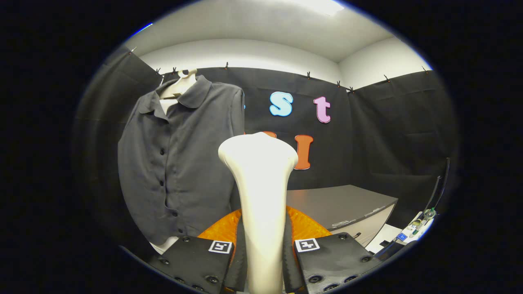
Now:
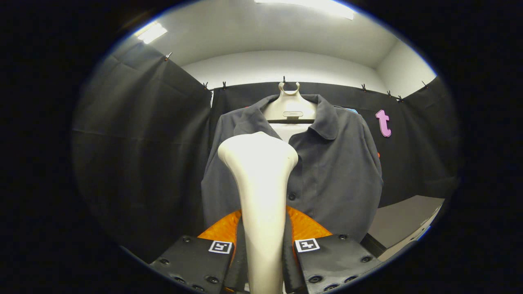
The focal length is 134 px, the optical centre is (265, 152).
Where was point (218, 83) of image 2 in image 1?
[169, 68]
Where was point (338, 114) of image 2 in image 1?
[212, 88]
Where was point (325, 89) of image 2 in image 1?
[265, 74]
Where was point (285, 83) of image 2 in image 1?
[226, 68]
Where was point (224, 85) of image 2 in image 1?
[174, 70]
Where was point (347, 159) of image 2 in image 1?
[206, 124]
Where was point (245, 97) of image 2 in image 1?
hidden
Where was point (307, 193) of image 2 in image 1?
[169, 151]
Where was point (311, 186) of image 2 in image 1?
[172, 145]
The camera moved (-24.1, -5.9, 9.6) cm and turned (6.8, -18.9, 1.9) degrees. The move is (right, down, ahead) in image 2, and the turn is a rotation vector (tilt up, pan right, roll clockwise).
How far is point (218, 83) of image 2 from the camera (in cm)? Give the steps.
Match in image 1: (169, 68)
Lens distortion: too large to triangulate
Estimated depth ≈ 137.0 cm
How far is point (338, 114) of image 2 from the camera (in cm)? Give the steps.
Match in image 1: (212, 88)
Lens distortion: too large to triangulate
Estimated depth ≈ 30.9 cm
